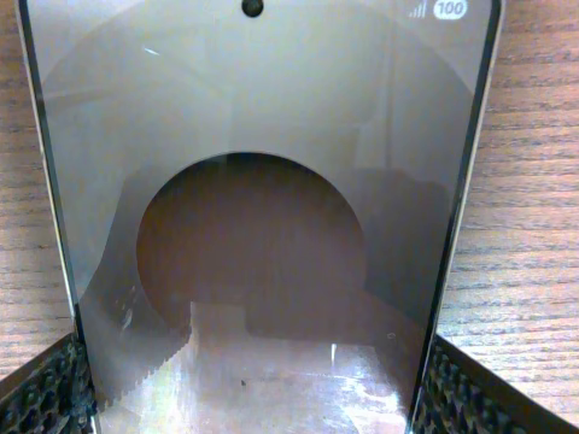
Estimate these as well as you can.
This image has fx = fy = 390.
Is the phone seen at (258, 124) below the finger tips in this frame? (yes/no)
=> no
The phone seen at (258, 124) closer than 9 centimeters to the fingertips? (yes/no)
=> yes
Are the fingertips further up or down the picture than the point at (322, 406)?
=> up
